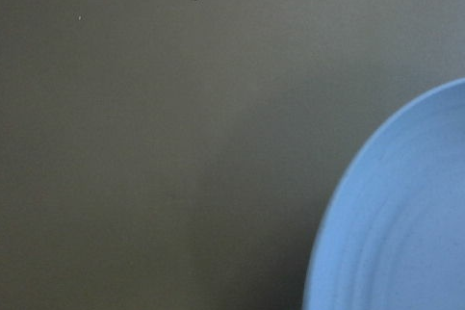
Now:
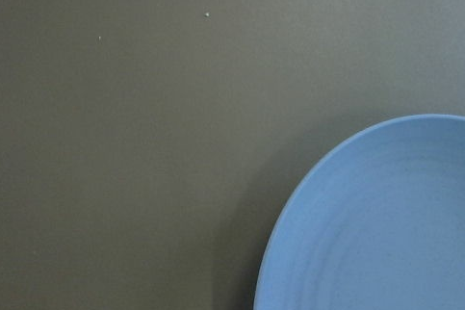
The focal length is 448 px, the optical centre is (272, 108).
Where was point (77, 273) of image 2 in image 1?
[41, 269]
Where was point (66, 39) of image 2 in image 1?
[43, 19]
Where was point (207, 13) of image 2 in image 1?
out of view
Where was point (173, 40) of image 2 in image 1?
[158, 24]
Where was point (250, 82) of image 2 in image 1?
[239, 72]
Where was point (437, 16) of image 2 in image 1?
[445, 9]
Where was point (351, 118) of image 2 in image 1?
[346, 115]
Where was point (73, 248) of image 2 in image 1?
[38, 243]
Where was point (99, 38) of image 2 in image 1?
[79, 18]
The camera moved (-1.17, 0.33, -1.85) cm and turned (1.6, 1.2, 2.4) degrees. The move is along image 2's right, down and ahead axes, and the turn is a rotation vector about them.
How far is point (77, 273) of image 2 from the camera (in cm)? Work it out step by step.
Match in image 1: (41, 269)
Lens distortion: small
Corrected for the turn = (41, 269) rotated by (-1.6, -1.2, -2.4) degrees = (34, 295)
Parallax in x = 34 - 77 = -43 px
Pixels from centre = 34 - 272 = -238 px
Depth = (focal length * move right - pixels from centre * move ahead) / parallax = (448 * (-1.17) - (-238) * (-1.85)) / (-43) = (-524.16 - 440.3) / (-43) = -964.46 / (-43) = 22.4 cm
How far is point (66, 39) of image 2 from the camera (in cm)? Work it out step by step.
Match in image 1: (43, 19)
Lens distortion: small
Corrected for the turn = (43, 19) rotated by (-1.6, -1.2, -2.4) degrees = (29, 41)
Parallax in x = 29 - 66 = -37 px
Pixels from centre = 29 - 272 = -243 px
Depth = (focal length * move right - pixels from centre * move ahead) / parallax = (448 * (-1.17) - (-243) * (-1.85)) / (-37) = (-524.16 - 449.55) / (-37) = -973.71 / (-37) = 26.3 cm
